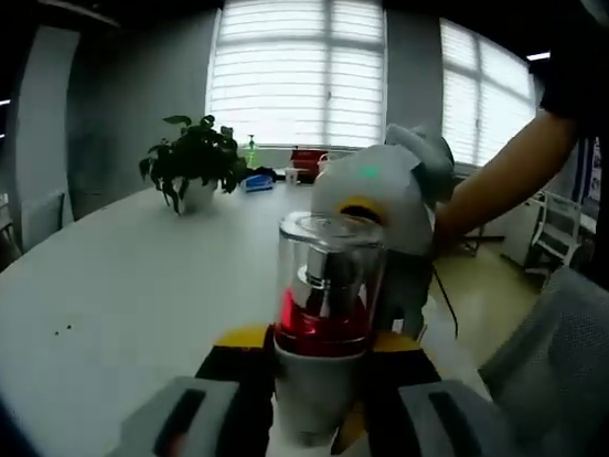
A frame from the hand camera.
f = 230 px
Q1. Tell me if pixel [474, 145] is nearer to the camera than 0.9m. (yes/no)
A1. no

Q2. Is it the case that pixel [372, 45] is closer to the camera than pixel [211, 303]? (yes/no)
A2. no

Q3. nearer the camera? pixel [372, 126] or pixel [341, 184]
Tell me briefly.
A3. Pixel [341, 184] is in front.

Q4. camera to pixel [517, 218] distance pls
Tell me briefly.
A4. 1.91m, roughly.

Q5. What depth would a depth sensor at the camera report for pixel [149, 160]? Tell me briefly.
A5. 0.62m.

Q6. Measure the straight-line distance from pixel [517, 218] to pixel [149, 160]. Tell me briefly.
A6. Close to 3.32m.

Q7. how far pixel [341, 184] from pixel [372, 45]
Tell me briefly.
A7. approx 2.56m

